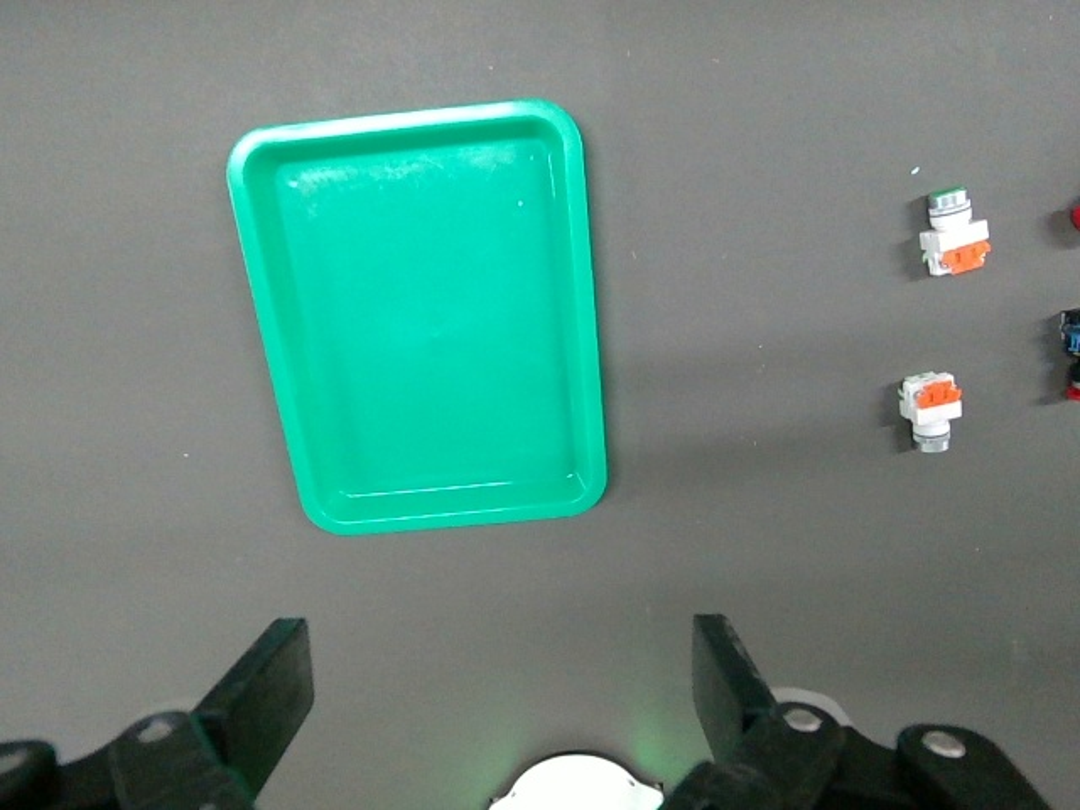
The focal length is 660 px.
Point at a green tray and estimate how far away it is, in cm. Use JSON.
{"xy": [422, 321], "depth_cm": 54.0}
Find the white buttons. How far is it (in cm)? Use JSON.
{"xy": [930, 410], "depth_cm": 53.6}
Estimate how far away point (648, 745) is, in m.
0.678
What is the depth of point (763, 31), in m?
0.475
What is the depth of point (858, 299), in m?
0.537
